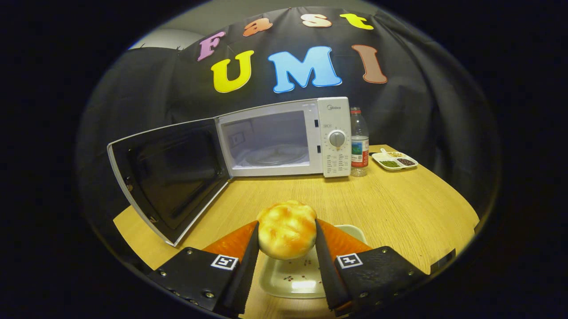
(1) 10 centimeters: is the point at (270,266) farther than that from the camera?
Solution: Yes
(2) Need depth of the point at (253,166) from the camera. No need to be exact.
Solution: 46 centimeters
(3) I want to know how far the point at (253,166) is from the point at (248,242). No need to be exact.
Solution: 38 centimeters
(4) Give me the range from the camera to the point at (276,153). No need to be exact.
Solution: 48 centimeters
